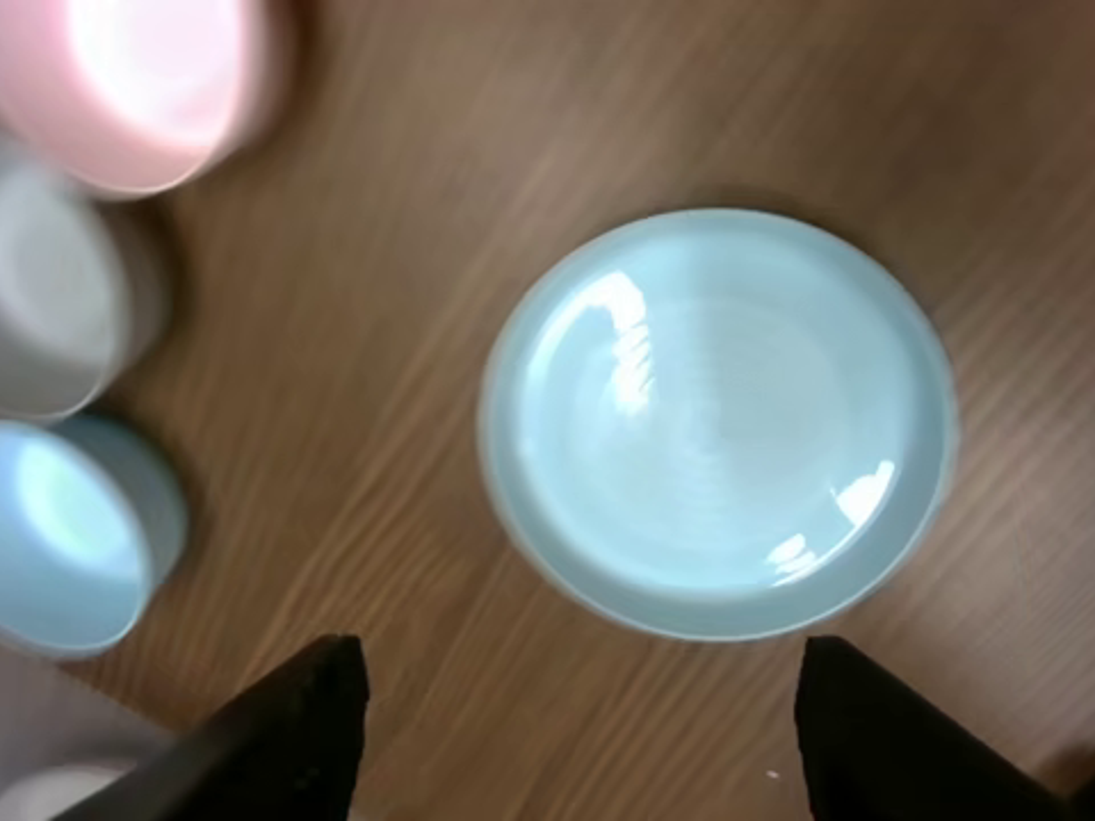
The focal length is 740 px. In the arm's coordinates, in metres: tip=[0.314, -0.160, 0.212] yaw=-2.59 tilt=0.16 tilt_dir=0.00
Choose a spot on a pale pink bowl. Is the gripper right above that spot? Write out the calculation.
Pale pink bowl: pixel (131, 83)
Where the gripper would land: (646, 313)
Error right in the picture ≈ -0.219 m
Error up in the picture ≈ 0.088 m
Picture right, in the arm's axes = (cos(yaw), sin(yaw)) = (cos(-2.59), sin(-2.59)) = (-0.852, -0.524)
Picture up, in the arm's axes = (-sin(yaw), cos(yaw)) = (0.524, -0.852)
Move = error right × picture right + error up × picture up = -0.219 × (-0.852, -0.524) + 0.088 × (0.524, -0.852) = (0.233, 0.040) m
Target = tip + move = (0.314, -0.160) + (0.233, 0.040) = (0.547, -0.120) m
Distance to move = √(0.233² + 0.040²) = 0.236 m
Lined up (within 0.02 m)? 0.236 ≥ 0.02, so no
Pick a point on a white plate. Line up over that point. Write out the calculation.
White plate: pixel (719, 432)
Where the gripper would land: (646, 313)
Error right in the picture ≈ 0.032 m
Error up in the picture ≈ -0.049 m
Picture right, in the arm's axes = (cos(yaw), sin(yaw)) = (cos(-2.59), sin(-2.59)) = (-0.852, -0.524)
Picture up, in the arm's axes = (-sin(yaw), cos(yaw)) = (0.524, -0.852)
Move = error right × picture right + error up × picture up = 0.032 × (-0.852, -0.524) + (-0.049) × (0.524, -0.852) = (-0.053, 0.025) m
Target = tip + move = (0.314, -0.160) + (-0.053, 0.025) = (0.261, -0.135) m
Distance to move = √((-0.053)² + 0.025²) = 0.059 m
Lined up before moving (within 0.02 m)? 0.059 ≥ 0.02, so no
